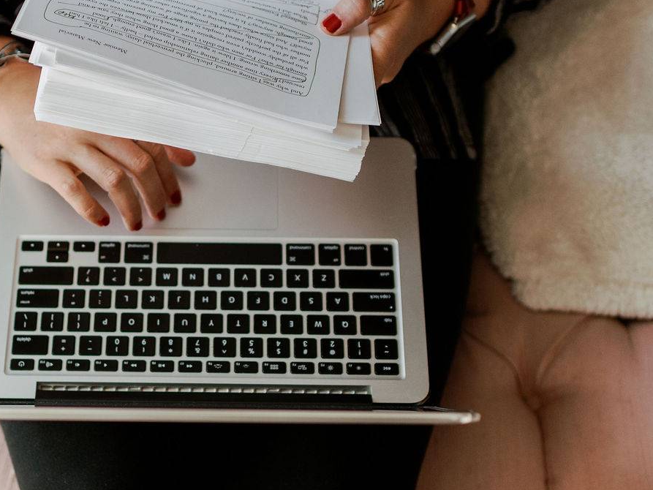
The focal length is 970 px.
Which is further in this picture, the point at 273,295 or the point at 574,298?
the point at 574,298

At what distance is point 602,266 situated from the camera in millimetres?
973

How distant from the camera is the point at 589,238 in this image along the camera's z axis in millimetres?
972

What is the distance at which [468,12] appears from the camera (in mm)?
873

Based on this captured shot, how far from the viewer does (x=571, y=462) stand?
3.09 feet

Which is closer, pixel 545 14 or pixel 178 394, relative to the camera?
pixel 178 394

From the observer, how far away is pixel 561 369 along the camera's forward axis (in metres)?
0.98

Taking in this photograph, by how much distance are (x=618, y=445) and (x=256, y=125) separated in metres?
0.49

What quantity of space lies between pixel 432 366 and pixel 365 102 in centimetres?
29

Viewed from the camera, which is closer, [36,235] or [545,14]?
[36,235]

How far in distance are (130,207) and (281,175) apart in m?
0.13

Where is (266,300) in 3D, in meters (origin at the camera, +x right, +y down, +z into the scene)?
(-0.05, 0.05, 0.80)

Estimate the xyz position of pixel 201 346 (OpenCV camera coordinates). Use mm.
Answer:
(-102, 81, 784)

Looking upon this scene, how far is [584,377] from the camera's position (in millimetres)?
969

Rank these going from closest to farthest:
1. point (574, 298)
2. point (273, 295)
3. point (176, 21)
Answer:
point (176, 21)
point (273, 295)
point (574, 298)

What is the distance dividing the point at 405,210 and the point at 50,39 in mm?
352

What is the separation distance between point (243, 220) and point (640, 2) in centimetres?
47

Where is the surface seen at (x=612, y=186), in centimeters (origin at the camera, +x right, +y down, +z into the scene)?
(27, -6, 96)

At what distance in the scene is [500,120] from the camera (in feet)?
3.33

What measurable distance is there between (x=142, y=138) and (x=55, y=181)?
13 cm

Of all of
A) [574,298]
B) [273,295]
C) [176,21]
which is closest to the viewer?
[176,21]

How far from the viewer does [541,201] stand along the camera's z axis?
98 cm

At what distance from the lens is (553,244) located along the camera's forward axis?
0.98 meters
